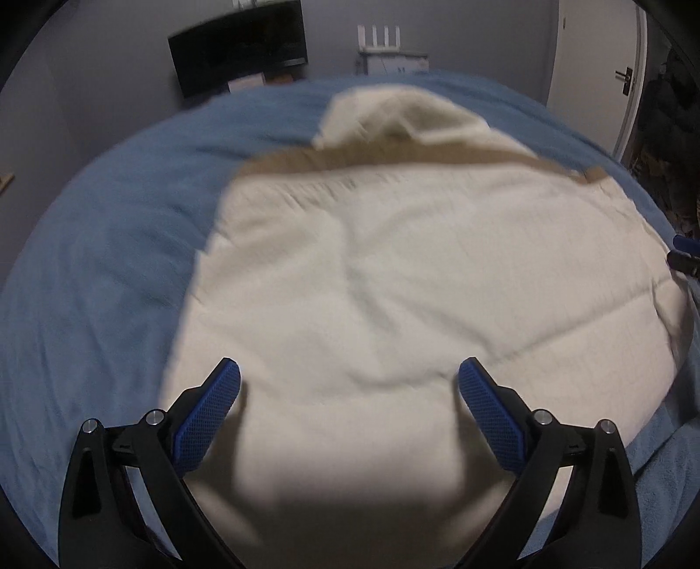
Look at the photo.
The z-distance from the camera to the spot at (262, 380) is 13 cm.
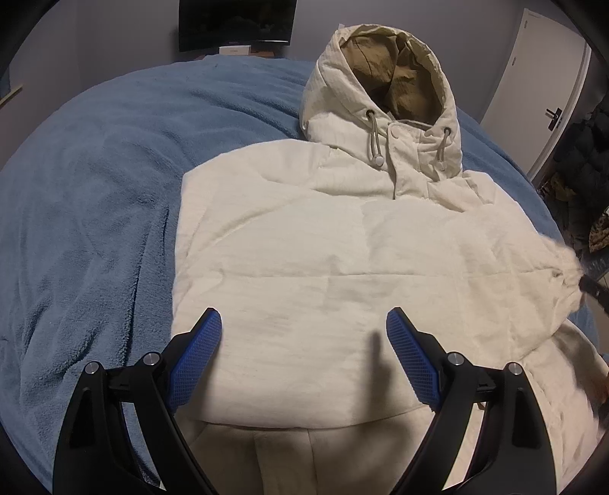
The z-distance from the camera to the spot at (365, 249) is 17 cm.
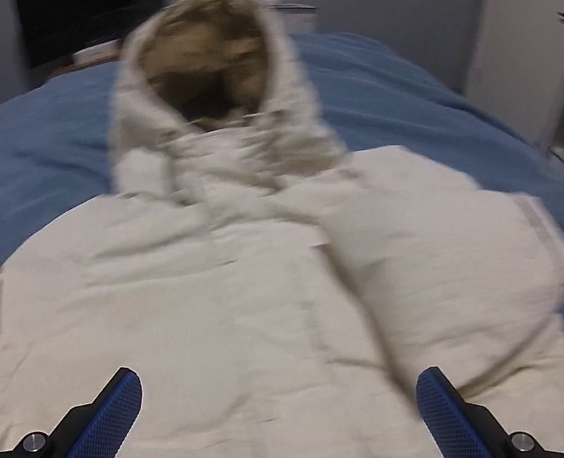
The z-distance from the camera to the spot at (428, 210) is 30 cm.
